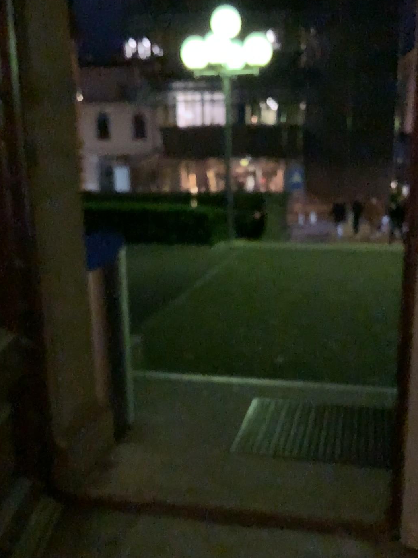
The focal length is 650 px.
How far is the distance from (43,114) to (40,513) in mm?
1547

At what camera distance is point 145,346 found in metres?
4.83

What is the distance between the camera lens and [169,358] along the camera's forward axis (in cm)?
461

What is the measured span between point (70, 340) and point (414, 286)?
1504 millimetres

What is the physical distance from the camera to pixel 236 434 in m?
3.39

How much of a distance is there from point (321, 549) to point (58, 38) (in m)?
2.25

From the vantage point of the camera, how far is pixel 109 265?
11.0ft

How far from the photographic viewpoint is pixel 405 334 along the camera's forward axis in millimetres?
2308

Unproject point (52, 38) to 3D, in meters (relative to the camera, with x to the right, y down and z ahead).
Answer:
(-0.62, -0.96, 2.69)

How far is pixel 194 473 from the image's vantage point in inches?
118

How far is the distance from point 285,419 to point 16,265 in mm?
1795

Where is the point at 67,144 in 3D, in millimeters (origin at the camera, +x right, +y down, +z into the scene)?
(-608, -577, 2876)

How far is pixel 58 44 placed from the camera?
2.71 m

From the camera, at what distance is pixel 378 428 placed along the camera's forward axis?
11.1 ft

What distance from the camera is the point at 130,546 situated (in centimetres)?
247

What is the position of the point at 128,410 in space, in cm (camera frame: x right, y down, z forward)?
(-45, 73, 365)
